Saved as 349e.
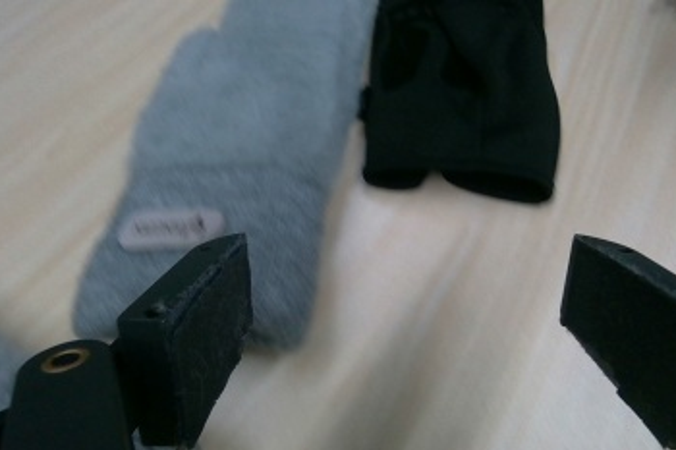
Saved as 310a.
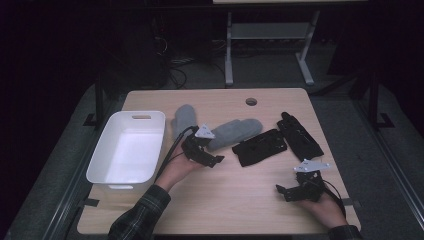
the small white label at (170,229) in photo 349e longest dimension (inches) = 1.8
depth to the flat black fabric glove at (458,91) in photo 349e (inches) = 7.8
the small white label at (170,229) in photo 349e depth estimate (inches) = 7.0
